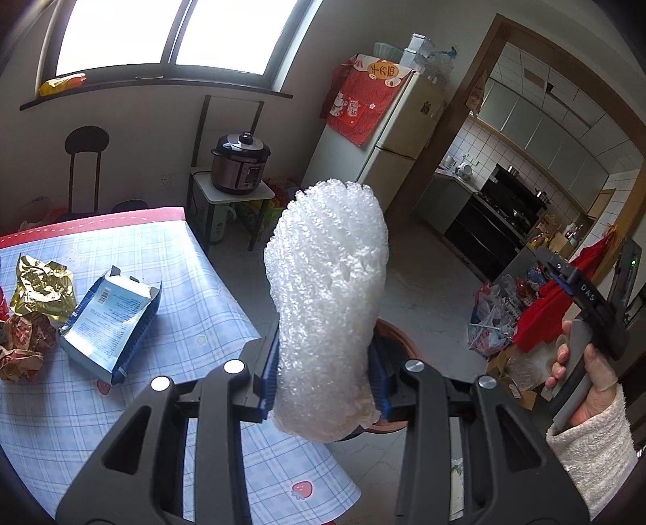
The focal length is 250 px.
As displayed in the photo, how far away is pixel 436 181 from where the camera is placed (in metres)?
2.587

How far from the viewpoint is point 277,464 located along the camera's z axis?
0.718 ft

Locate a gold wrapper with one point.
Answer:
(44, 284)

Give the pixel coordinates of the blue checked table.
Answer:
(121, 403)

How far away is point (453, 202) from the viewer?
9.001ft

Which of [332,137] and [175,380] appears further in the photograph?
[332,137]

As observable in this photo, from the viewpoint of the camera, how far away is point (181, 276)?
379 mm

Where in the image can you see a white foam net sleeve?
[330,290]

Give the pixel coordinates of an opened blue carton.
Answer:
(110, 318)

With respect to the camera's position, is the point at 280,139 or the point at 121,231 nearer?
the point at 121,231

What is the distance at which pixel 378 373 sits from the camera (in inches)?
2.95

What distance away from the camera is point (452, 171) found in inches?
113.89

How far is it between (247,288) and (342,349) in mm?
1326

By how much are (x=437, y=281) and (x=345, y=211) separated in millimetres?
2387

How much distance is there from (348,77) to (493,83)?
245.1 cm

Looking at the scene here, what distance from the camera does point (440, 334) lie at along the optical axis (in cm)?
167.6

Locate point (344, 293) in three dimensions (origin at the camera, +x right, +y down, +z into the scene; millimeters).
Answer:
(7, 11, 82)

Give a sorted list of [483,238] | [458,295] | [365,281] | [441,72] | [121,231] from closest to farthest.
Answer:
1. [365,281]
2. [121,231]
3. [441,72]
4. [458,295]
5. [483,238]

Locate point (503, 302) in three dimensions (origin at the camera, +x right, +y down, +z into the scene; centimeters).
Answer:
(173.0, 41.5, 191.8)

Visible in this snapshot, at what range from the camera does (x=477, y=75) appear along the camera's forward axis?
3.638 feet

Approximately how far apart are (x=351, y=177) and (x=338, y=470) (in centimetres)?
142.0
